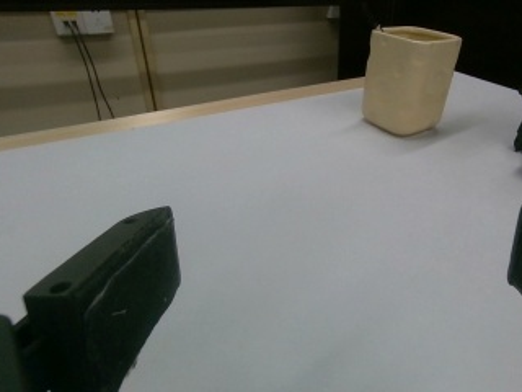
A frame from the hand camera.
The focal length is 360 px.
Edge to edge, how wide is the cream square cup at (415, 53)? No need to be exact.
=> 10 cm
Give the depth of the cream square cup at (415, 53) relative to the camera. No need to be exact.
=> Roughly 37 cm.
